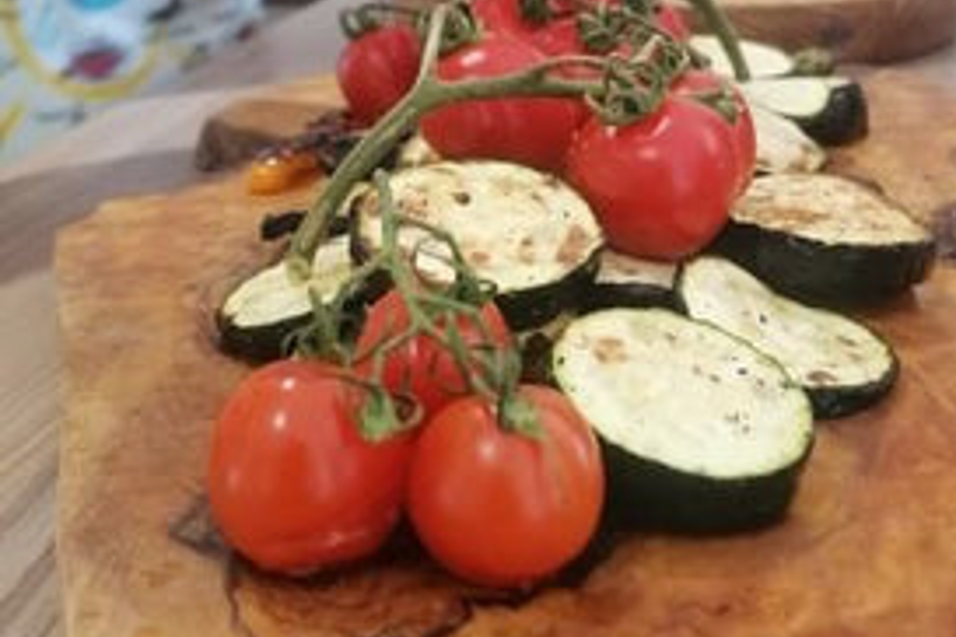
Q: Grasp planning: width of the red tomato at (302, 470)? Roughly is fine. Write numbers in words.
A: Forty-three millimetres.
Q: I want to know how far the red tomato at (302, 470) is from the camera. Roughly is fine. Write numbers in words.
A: Four hundred seventy-two millimetres.
